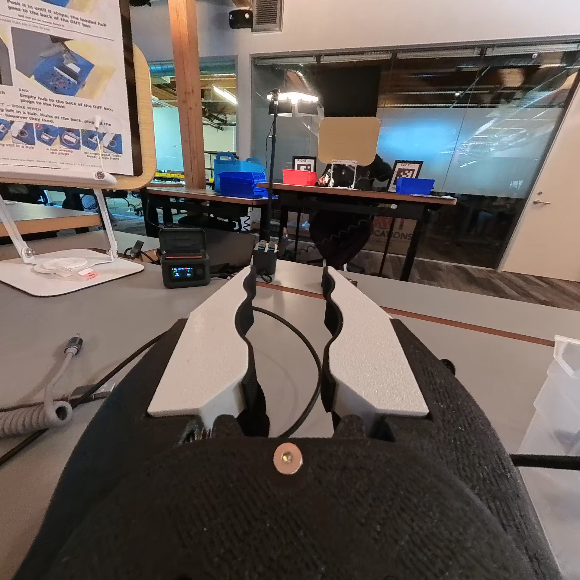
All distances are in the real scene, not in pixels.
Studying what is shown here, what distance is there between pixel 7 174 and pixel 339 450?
0.557m

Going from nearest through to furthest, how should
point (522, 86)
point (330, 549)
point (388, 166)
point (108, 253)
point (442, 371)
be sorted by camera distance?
point (330, 549) → point (442, 371) → point (108, 253) → point (388, 166) → point (522, 86)

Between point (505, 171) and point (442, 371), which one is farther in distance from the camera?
point (505, 171)

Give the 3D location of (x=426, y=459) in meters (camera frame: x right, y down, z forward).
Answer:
(0.030, 0.037, 0.053)

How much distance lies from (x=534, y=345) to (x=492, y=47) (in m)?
4.007

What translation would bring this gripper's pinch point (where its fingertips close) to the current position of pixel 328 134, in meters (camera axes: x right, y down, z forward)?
(0.227, -0.896, 1.269)

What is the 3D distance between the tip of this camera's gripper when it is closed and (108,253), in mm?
496

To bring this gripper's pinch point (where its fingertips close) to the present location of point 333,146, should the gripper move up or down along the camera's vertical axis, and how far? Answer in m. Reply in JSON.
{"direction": "up", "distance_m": 0.844}

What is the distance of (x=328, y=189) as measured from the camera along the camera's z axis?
4.930 feet

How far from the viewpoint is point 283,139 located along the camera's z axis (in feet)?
11.763

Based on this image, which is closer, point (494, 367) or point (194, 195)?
point (494, 367)

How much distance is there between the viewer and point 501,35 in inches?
99.69

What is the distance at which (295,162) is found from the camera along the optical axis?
237.5 cm

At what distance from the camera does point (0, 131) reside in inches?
13.89

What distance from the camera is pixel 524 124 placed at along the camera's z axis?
2773mm

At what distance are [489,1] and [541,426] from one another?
4.234 meters

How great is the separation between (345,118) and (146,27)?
4.291 m

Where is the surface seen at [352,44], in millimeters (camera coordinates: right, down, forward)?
(748, -2938, 2916)

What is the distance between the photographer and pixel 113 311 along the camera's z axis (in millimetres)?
333

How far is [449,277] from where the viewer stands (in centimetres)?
295.2

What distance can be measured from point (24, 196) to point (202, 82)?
10.142ft

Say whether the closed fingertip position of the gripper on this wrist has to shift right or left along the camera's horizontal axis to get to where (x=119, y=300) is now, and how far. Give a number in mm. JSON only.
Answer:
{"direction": "left", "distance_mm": 253}

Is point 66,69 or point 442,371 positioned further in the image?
point 66,69

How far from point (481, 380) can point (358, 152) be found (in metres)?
1.479

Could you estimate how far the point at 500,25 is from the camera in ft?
8.235

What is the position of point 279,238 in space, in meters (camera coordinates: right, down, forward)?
(-0.087, -0.438, 2.083)

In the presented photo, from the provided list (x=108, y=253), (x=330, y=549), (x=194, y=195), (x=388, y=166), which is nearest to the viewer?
(x=330, y=549)
